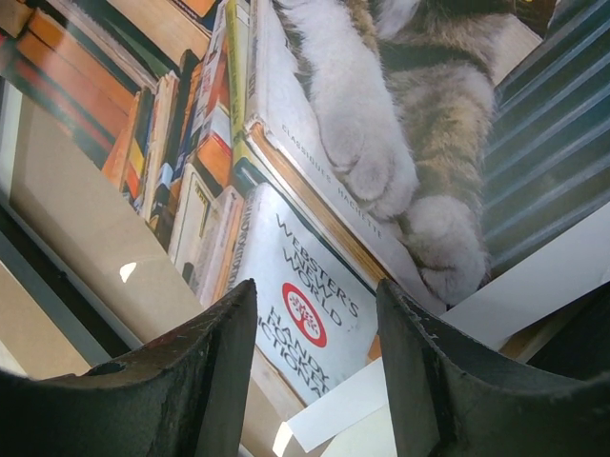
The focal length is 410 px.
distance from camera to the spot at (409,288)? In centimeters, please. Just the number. 14.5
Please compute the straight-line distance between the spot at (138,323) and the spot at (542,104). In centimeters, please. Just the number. 21.9
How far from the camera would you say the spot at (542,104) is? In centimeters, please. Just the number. 11.3
